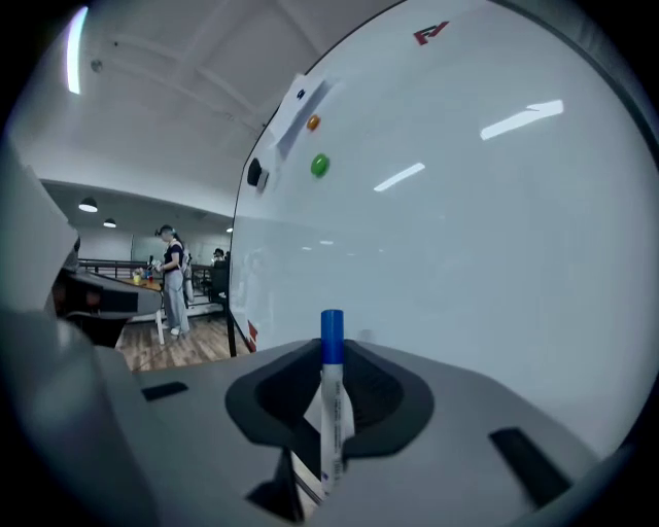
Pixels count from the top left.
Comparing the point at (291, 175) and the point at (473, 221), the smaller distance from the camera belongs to the point at (473, 221).
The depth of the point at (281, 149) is 13.1 inches.
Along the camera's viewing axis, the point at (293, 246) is 9.3 inches out.
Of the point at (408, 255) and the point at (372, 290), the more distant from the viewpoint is the point at (372, 290).
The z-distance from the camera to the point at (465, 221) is 3.1 inches.
